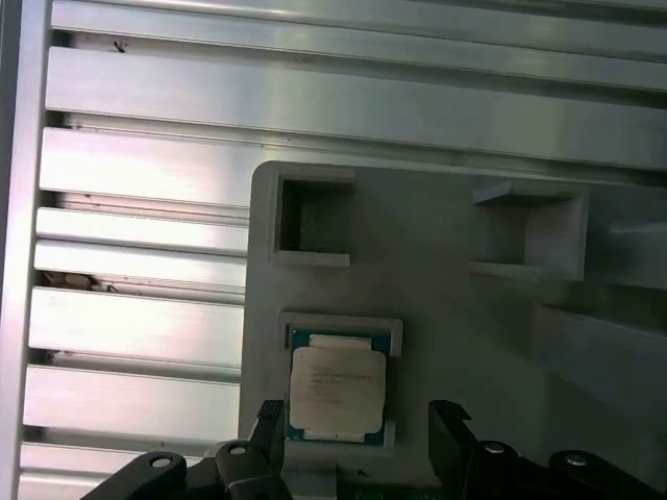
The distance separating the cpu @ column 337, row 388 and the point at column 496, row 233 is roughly 0.11 m.
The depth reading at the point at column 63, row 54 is 0.20 m.
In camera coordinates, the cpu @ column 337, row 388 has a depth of 0.19 m.
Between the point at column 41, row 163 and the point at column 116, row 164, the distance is 0.04 m.
